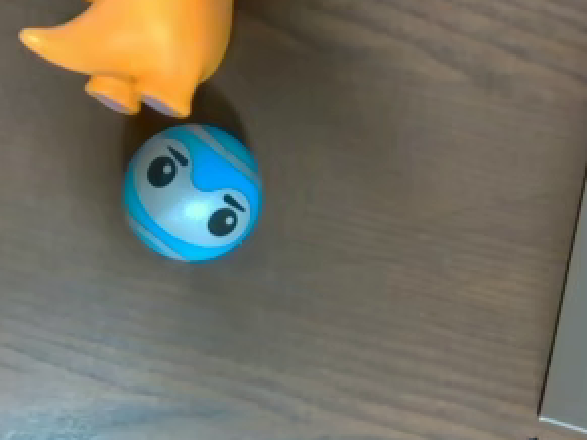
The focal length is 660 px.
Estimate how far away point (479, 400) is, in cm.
31.9
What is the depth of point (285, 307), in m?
0.314
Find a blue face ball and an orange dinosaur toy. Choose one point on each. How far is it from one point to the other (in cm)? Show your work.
Blue face ball: pixel (190, 190), depth ≈ 25.4 cm
Orange dinosaur toy: pixel (146, 41), depth ≈ 26.1 cm
Gap across the image ≈ 6.3 cm
Depth gap = 26.1 - 25.4 = 0.7 cm
Straight-line distance = sqrt(gap across the image^2 + depth gap^2) = sqrt(6.3^2 + 0.7^2) = 6.3 cm
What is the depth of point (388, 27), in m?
0.330
